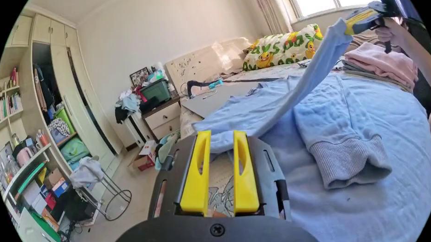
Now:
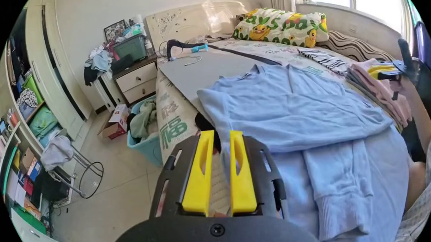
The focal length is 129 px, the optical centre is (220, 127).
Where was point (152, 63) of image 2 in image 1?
[176, 102]
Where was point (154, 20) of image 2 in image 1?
[173, 66]
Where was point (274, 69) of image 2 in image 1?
[276, 82]
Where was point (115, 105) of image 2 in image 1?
[144, 141]
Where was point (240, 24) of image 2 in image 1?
[247, 56]
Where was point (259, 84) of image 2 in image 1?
[262, 95]
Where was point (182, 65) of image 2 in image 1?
[201, 98]
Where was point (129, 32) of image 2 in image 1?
[153, 77]
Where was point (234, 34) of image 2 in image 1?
[243, 67]
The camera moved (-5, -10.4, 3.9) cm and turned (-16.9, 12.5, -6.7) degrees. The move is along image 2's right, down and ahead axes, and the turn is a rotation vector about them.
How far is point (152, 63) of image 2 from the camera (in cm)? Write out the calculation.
Match in image 1: (176, 102)
Lens distortion: too large to triangulate
Depth ≈ 120.5 cm
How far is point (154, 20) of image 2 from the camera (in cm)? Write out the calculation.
Match in image 1: (173, 66)
Lens distortion: too large to triangulate
Depth ≈ 125.8 cm
